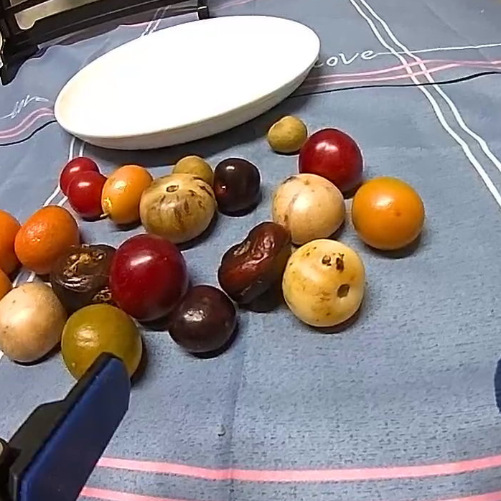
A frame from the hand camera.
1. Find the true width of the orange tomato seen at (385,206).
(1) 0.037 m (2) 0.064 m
(1)
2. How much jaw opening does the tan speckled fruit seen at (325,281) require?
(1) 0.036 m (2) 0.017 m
(1)
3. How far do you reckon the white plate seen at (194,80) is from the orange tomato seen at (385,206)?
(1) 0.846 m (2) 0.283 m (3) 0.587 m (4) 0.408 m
(2)
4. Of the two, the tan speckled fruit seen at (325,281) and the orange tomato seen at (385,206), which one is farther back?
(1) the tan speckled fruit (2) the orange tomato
(2)
